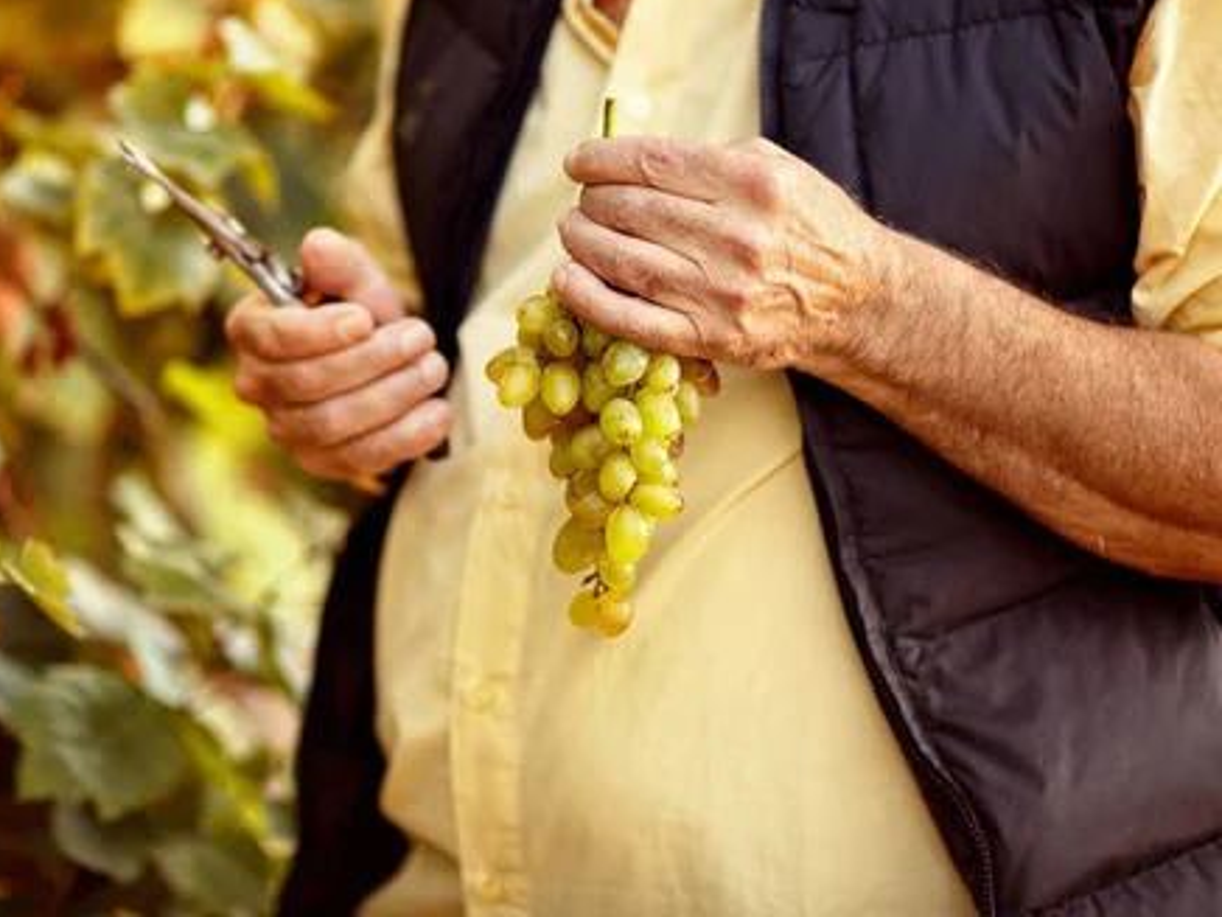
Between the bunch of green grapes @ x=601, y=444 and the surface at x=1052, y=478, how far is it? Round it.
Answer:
16 cm.
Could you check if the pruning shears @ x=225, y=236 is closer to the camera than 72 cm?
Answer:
No.
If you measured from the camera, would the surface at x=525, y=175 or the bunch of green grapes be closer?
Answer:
The bunch of green grapes.
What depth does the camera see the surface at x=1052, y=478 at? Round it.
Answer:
98 cm.
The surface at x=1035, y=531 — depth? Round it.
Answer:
100 cm.
